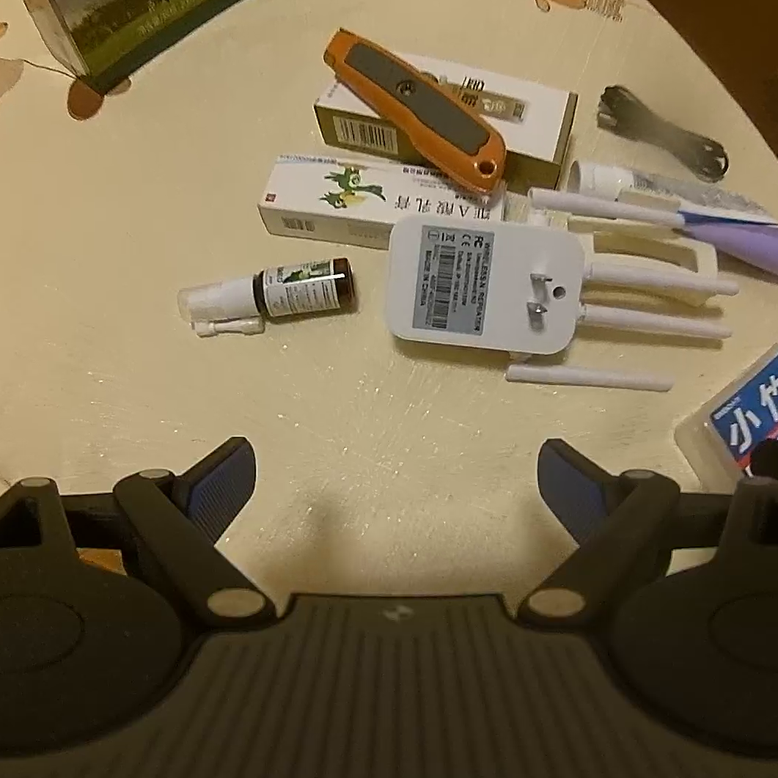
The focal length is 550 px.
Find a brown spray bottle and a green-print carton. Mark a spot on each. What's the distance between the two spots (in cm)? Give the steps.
Brown spray bottle: pixel (295, 290), depth ≈ 26.3 cm
Green-print carton: pixel (341, 199), depth ≈ 27.8 cm
Gap across the image ≈ 5.2 cm
Depth gap = 27.8 - 26.3 = 1.5 cm
Straight-line distance = √(gap across the image² + depth gap²) = √(5.2² + 1.5²) = 5.4 cm
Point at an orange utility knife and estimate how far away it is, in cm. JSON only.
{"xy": [415, 113], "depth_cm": 26.8}
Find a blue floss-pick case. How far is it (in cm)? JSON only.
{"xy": [769, 409], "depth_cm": 21.8}
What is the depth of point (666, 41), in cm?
37.9
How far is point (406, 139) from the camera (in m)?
0.301
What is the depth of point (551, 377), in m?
0.258
